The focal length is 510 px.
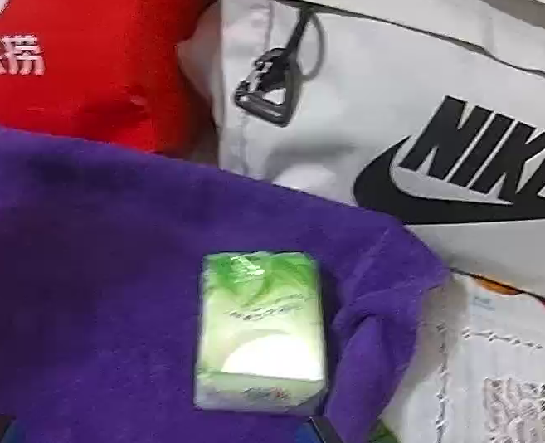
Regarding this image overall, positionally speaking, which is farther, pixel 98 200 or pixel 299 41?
pixel 98 200

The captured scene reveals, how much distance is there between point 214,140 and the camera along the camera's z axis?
35.6 cm

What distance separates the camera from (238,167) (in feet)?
0.957

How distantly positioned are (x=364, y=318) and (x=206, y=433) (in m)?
0.085

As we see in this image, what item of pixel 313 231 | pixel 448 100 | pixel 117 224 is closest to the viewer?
pixel 448 100

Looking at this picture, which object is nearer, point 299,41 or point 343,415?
point 343,415

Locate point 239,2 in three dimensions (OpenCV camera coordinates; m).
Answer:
(-0.013, -0.123, 0.268)

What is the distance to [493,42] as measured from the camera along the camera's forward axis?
228mm

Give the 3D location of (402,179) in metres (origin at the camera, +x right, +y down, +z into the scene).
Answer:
(0.066, -0.022, 0.253)

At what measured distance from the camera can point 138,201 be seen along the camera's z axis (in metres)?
0.296

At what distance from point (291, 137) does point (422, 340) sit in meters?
0.124

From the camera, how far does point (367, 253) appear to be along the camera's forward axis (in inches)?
9.93

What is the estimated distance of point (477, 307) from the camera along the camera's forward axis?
0.895 feet

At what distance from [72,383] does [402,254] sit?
16.9 cm

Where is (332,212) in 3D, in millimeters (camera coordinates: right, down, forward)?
(31, -5, 268)

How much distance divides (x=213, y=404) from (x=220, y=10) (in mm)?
234

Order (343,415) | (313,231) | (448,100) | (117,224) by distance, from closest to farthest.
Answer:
(343,415), (448,100), (313,231), (117,224)

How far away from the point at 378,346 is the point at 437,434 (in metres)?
0.056

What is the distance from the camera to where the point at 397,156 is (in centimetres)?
24.9

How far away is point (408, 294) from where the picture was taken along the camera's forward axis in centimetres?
21.6

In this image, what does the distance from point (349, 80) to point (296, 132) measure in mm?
39

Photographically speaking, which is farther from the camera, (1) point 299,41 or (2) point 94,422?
(1) point 299,41

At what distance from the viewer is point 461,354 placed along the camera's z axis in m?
0.249
